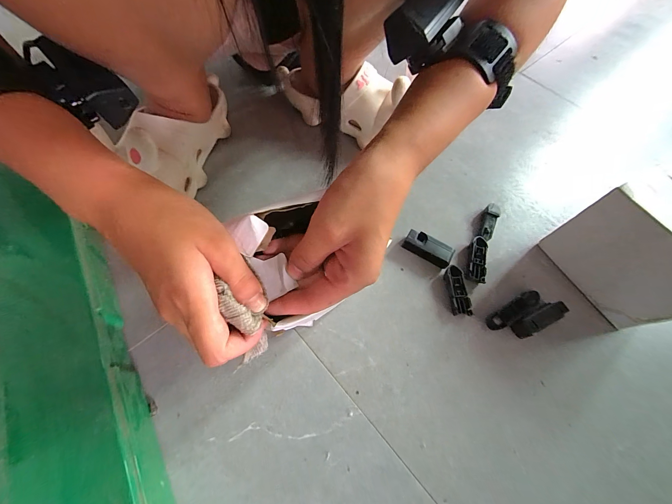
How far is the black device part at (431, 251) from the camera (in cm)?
34.2
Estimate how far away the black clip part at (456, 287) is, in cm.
32.6
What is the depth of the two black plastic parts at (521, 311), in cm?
31.3
